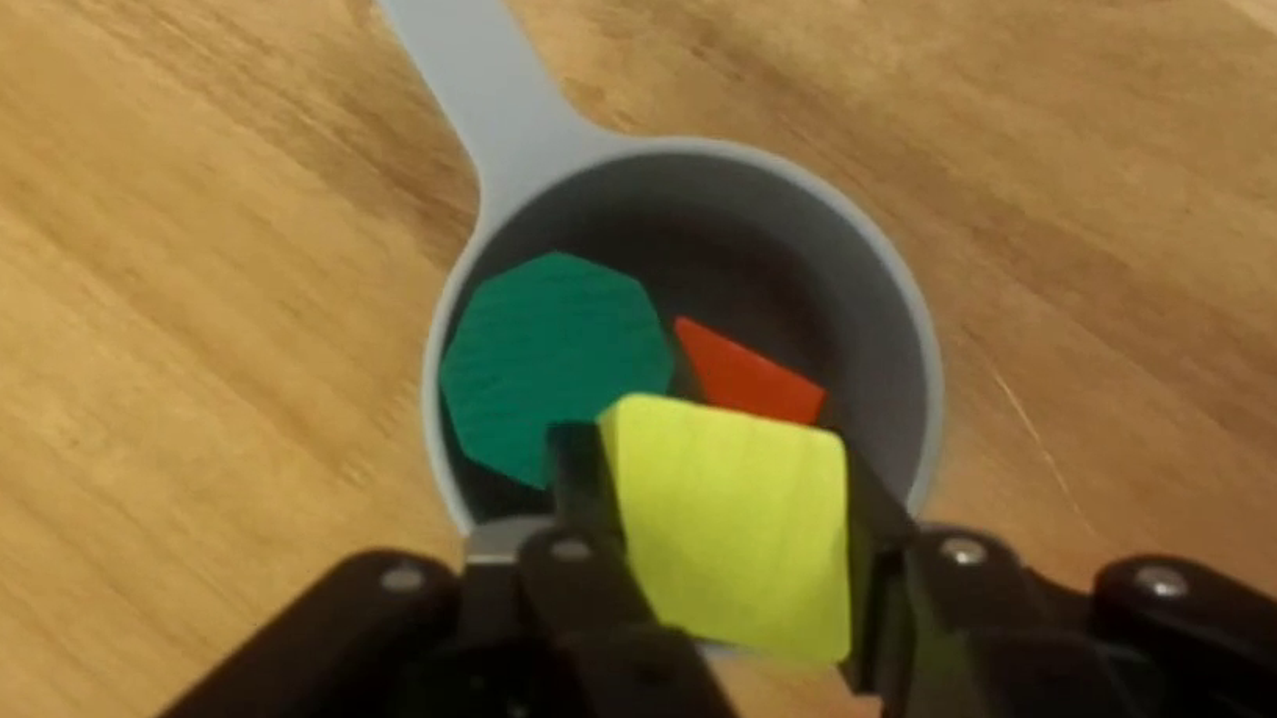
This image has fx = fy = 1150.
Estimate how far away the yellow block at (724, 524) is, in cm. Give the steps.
Physical span ≈ 2.9 cm
Edge pixels: (722, 410), (727, 641)
Apparent span = √((727 - 722)² + (641 - 410)²) = 231 px
Distance = focal length · physical span / apparent span = 1150 · 2.9 / 231 = 14.4 cm
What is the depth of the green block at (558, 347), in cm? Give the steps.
Physical span ≈ 3.9 cm
Edge pixels: (453, 431), (639, 285)
Apparent span = √((639 - 453)² + (431 - 285)²) = 236 px
Distance = focal length · physical span / apparent span = 1150 · 3.9 / 236 = 19.0 cm
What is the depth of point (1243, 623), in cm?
11.3
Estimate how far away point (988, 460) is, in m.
0.24
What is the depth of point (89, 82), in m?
0.26
